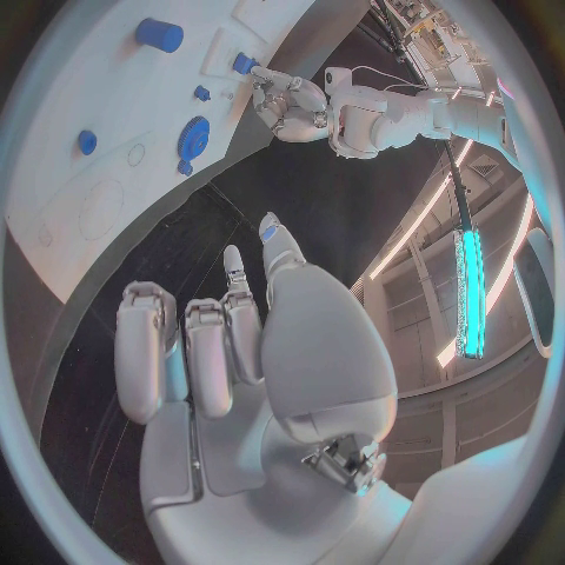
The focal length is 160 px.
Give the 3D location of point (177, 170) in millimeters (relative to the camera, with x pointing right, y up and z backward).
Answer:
(-165, 147, -206)

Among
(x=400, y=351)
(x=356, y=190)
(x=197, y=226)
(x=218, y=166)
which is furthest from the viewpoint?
(x=400, y=351)

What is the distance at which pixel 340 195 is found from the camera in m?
0.94

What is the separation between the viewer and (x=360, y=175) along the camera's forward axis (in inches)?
34.42

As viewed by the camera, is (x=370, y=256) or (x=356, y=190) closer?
(x=356, y=190)

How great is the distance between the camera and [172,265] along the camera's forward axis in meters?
0.64

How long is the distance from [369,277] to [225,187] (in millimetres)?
2270

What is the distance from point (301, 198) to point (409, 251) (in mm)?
2595

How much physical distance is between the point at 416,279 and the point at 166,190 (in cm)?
320.7

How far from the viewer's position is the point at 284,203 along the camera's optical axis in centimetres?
93.9

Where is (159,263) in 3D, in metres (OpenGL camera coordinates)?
(-0.524, 0.066, -0.590)

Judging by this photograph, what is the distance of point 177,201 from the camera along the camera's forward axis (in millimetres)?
273

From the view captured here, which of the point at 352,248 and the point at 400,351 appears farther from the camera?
the point at 400,351

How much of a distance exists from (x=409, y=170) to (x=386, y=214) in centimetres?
34.8

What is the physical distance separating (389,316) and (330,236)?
7.260 feet

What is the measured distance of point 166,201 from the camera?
0.776 ft

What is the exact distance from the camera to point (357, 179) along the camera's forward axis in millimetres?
886

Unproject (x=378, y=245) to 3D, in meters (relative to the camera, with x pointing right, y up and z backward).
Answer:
(0.833, 0.240, -1.152)

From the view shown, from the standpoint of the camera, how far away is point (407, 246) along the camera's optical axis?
7.405 ft

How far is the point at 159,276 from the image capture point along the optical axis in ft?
1.96

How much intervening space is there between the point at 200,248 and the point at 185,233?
99 millimetres

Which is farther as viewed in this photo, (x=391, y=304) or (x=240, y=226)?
(x=391, y=304)

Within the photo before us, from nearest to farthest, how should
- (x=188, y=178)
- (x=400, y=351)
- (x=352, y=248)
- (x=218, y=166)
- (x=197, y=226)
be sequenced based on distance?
(x=188, y=178) → (x=218, y=166) → (x=197, y=226) → (x=352, y=248) → (x=400, y=351)
